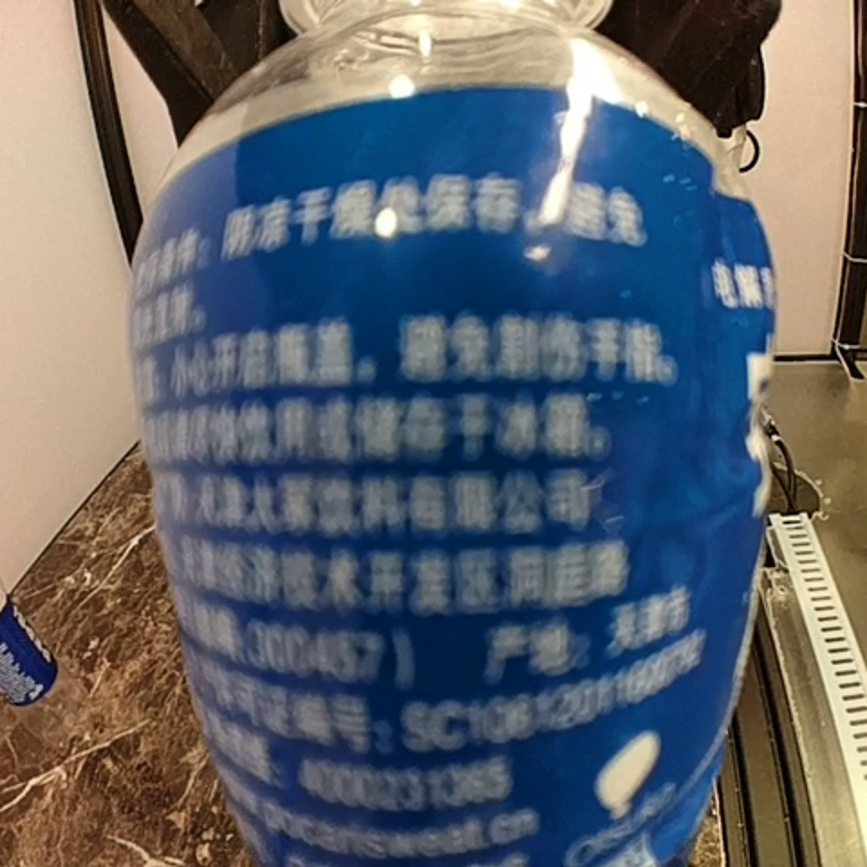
- end effector tip to the label at [11, 654] distance: 17 inches.
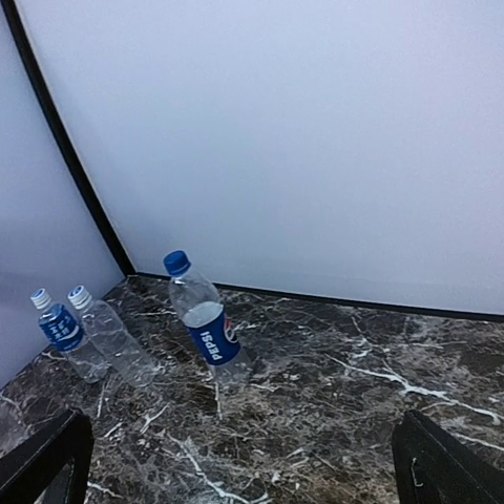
- end effector tip to the blue-labelled bottle at [193, 294] distance: 14 inches.
